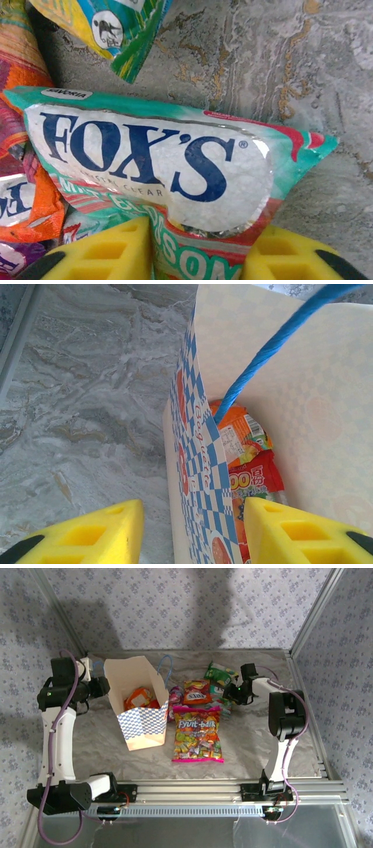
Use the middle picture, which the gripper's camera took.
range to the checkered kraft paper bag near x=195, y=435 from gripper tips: 67mm
